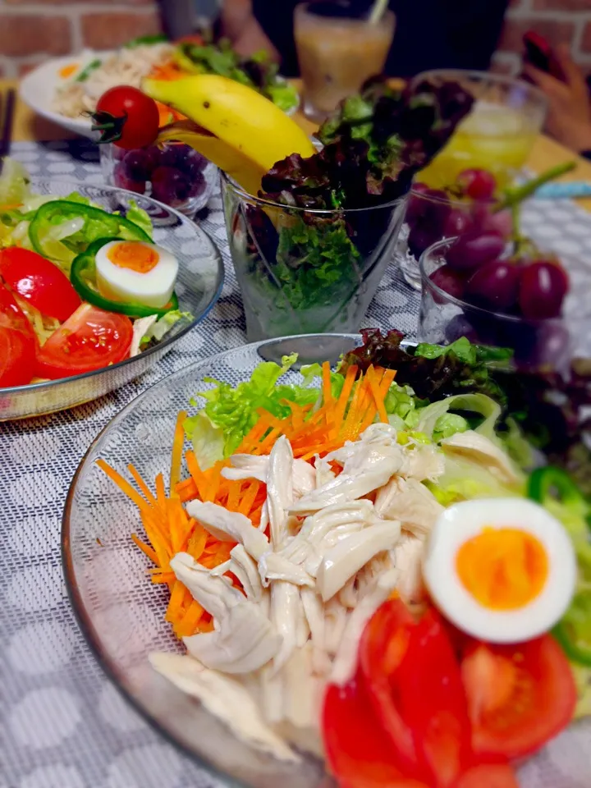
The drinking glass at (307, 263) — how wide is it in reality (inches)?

3.3 in wide.

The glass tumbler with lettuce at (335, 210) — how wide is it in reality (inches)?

3.7 in wide.

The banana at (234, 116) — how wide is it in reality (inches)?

1.6 in wide.

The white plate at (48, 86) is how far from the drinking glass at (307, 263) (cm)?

My estimate is 42.7 cm.

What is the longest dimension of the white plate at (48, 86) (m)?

Estimated 0.230 m.

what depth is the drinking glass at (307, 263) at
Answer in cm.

The camera is 54.1 cm from the drinking glass at (307, 263).

